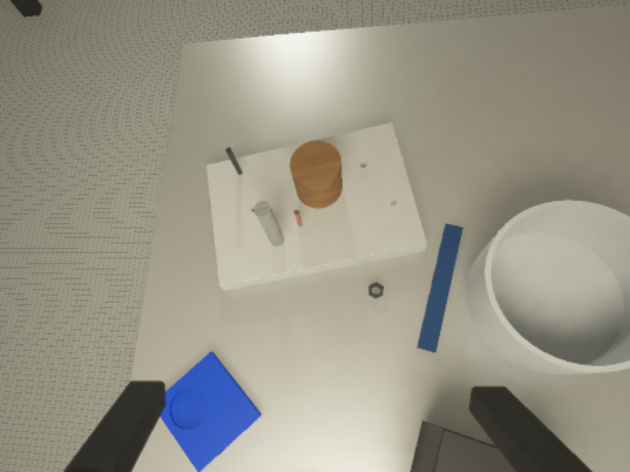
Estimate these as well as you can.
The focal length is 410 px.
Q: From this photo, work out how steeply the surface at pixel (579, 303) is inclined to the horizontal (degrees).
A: 0 degrees
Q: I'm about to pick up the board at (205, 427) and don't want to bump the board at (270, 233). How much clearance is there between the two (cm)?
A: 6 cm
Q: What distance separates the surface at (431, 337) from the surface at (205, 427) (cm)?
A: 21 cm
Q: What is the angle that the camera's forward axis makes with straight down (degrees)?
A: 22 degrees
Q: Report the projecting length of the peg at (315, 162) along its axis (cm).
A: 5 cm
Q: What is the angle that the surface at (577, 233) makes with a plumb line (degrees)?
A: 3 degrees
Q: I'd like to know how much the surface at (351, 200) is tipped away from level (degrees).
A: 0 degrees
